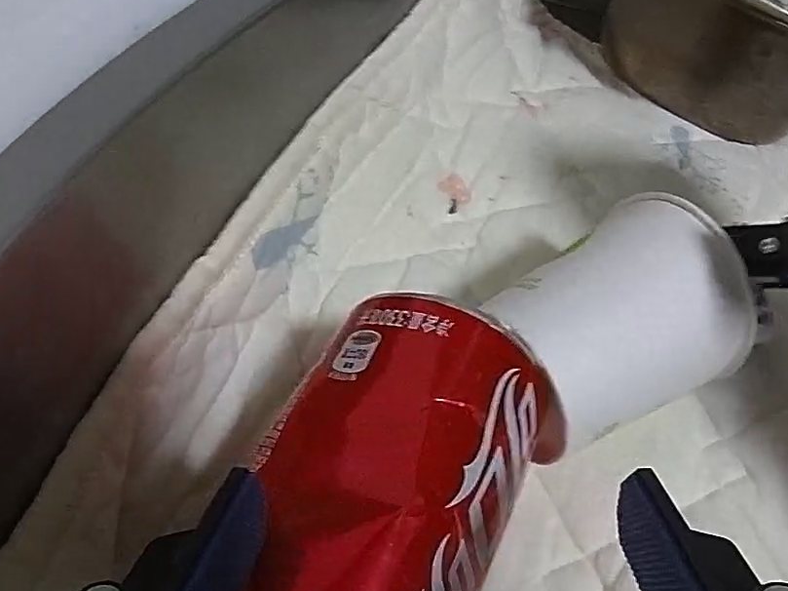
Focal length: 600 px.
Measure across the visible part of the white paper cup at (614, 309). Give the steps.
Physical size ≈ 5.9 cm
Edge pixels: (581, 241), (662, 406)
Apparent size = √((662 − 581)² + (406 − 241)²) = 184 px
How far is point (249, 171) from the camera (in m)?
0.178
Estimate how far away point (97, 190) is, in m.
0.112
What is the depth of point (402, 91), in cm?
26.5
